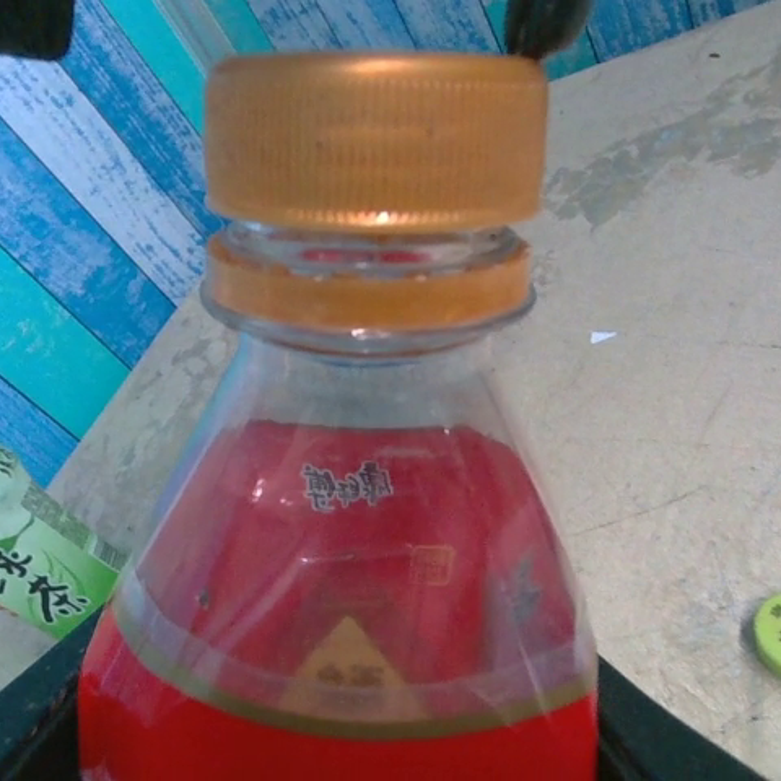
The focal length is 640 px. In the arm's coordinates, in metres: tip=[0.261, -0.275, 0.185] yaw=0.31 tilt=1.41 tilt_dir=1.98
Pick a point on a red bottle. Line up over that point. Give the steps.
Red bottle: pixel (337, 602)
Spot straight below the gripper: below the picture
Gap right in the picture ≈ 0.021 m
Gap up in the picture ≈ -0.023 m, after correcting for the viewing angle (in raw pixels, the point is above the landing spot)
Picture right, in the arm's axes = (cos(yaw), sin(yaw)) = (cos(0.31), sin(0.31)) = (0.952, 0.305)
Picture up, in the arm's axes = (-sin(yaw), cos(yaw)) = (-0.305, 0.952)
Move = gap right * picture right + gap up * picture up = 0.021 * (0.952, 0.305) + (-0.023) * (-0.305, 0.952) = (0.027, -0.015) m
Target = tip + move = (0.261, -0.275) + (0.027, -0.015) = (0.288, -0.290) m
Distance to move = sqrt(0.027^2 + (-0.015)^2) = 0.031 m
Lined up already (within 0.02 m)? 0.031 >= 0.02, so no
